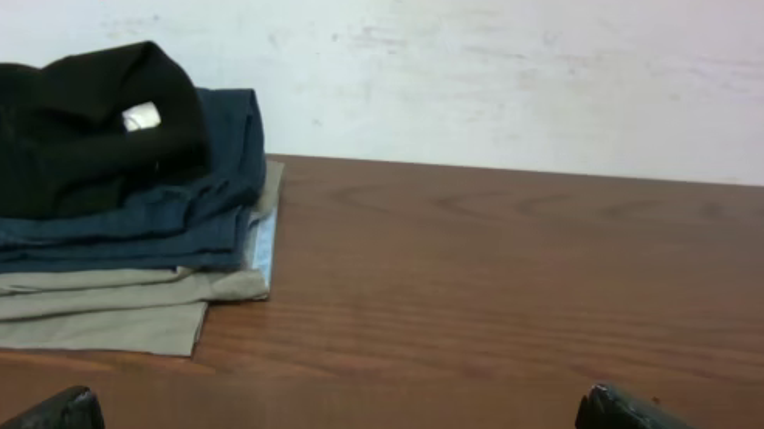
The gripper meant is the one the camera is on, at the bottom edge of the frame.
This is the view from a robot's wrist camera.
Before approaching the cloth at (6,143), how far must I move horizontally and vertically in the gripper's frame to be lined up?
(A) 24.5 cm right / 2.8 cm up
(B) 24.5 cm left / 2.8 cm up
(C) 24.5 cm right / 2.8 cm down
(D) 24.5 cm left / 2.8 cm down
D
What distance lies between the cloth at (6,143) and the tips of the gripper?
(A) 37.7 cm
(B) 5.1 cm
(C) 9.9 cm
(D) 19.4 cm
A
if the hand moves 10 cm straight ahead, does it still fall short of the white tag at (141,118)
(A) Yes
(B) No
A
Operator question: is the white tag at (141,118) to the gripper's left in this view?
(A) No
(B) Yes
B
